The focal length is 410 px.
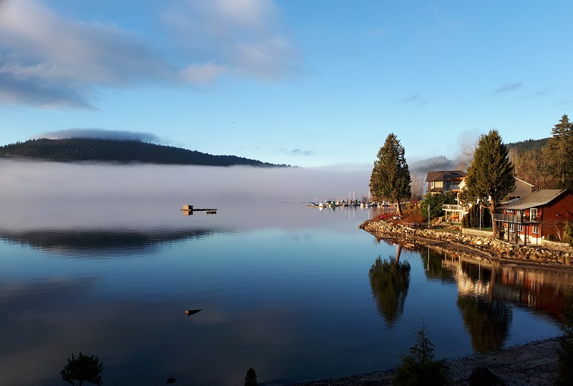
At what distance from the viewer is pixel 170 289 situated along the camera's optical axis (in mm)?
40031

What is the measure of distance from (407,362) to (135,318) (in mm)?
23515

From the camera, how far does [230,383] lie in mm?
20359

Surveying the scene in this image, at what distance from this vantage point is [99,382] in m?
16.6

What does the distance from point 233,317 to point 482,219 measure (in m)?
57.6

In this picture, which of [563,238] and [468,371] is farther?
[563,238]

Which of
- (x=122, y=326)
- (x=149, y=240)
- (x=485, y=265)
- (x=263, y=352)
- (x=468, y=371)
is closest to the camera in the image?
(x=468, y=371)

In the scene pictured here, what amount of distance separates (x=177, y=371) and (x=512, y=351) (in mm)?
18681

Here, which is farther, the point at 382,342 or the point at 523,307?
the point at 523,307

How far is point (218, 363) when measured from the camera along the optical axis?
22.8 m

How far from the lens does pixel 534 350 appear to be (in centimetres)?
2294

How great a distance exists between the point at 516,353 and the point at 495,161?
47744 millimetres

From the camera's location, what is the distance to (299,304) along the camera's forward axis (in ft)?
115

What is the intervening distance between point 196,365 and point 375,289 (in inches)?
913

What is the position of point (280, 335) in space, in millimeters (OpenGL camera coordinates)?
(-409, -9604, -27328)

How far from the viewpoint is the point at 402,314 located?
105 feet

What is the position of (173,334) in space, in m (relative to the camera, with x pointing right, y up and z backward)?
(-7.62, -9.56, -27.47)

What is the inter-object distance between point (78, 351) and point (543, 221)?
5473cm

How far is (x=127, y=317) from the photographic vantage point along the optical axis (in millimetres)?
31219

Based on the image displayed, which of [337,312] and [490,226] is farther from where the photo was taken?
[490,226]

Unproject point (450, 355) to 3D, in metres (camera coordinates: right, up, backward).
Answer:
(9.51, -9.42, -23.52)

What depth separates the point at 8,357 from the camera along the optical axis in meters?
23.5

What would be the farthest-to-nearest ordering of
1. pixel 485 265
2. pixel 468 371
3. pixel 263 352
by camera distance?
pixel 485 265
pixel 263 352
pixel 468 371
